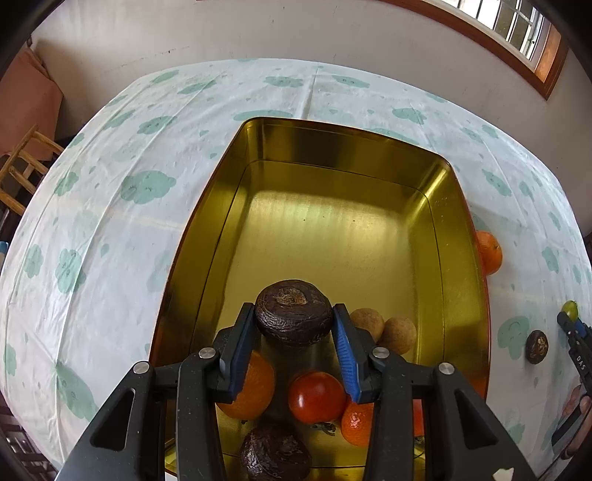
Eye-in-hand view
[INFO] camera range to the point at (257,236): 16.4 cm
[INFO] the gold tin at (343,147) distance to camera: 17.1 cm
[INFO] the red tomato at (316,397) z distance from camera: 9.6 cm
[INFO] the dark wrinkled fruit at (293,312) depth from viewpoint: 10.9 cm
[INFO] deeper of the point at (199,109) and the point at (282,153): the point at (199,109)
